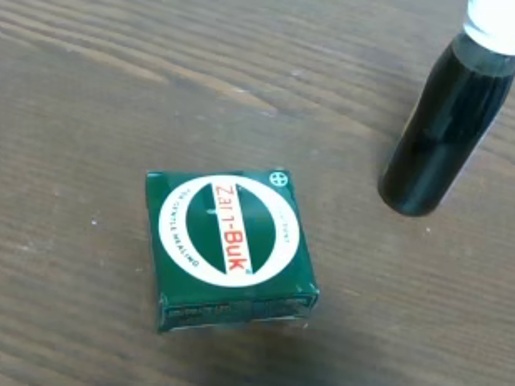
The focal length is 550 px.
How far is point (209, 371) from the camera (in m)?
0.210
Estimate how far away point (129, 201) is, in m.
0.249
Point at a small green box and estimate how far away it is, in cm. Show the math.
Position in the image: (233, 271)
Edges: (152, 252), (303, 237)
Apparent span = √((303 − 152)² + (252 − 237)²) = 152 px
Physical span ≈ 6.0 cm
Distance from the camera = focal length × physical span / apparent span = 550 × 6.0 / 152 = 21.7 cm
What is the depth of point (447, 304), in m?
0.247
